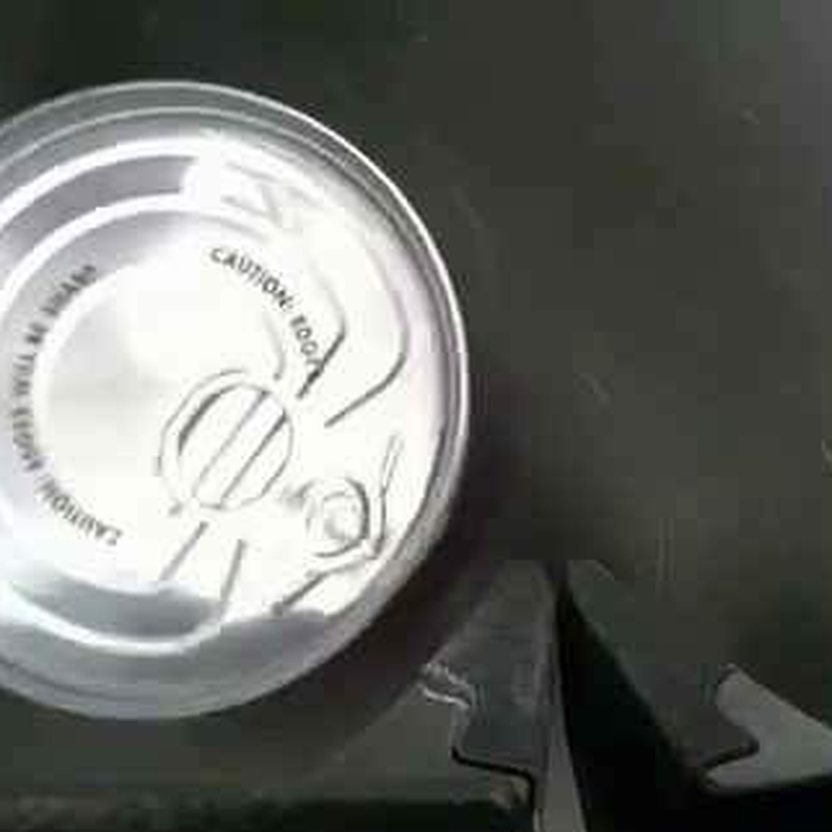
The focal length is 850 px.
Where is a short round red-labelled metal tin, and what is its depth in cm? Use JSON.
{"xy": [154, 377], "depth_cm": 13.7}
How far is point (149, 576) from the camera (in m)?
0.135
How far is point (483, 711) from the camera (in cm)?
6.7
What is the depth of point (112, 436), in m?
0.136
